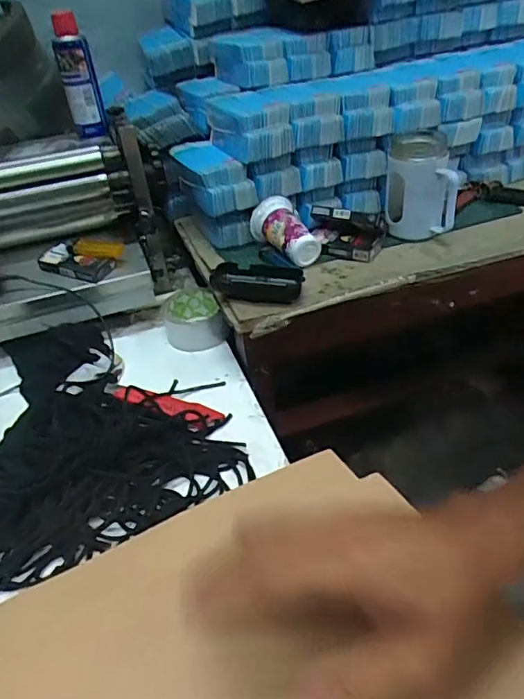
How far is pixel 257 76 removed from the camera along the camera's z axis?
2.641 feet

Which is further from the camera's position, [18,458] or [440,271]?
[440,271]

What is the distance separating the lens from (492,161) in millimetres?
827

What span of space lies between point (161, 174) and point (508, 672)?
2.233ft

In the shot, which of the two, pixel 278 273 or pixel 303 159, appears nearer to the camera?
pixel 278 273

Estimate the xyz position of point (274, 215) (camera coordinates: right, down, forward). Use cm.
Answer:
(1.7, -18.1, 70.4)

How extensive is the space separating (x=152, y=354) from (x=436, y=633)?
0.543m

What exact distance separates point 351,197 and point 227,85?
267 mm

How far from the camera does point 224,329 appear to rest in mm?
703

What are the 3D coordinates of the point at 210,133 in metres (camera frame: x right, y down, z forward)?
(-0.078, -0.328, 0.793)

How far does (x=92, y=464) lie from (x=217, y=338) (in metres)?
0.254

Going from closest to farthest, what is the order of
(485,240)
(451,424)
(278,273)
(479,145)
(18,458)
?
1. (18,458)
2. (278,273)
3. (485,240)
4. (479,145)
5. (451,424)

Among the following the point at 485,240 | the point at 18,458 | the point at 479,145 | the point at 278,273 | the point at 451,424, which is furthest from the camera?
the point at 451,424

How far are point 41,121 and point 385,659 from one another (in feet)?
3.176

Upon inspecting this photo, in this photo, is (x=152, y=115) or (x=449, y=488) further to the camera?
(x=449, y=488)

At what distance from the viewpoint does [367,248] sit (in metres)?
0.692

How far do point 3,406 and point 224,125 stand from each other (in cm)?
48.7

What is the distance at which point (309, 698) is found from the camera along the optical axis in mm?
281

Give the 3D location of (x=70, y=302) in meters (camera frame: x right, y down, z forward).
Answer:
(-0.255, -0.062, 0.694)

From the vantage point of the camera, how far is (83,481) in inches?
19.99

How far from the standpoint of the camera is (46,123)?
0.916 meters

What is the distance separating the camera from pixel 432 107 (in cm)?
75.2

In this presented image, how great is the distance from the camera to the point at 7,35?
0.808m
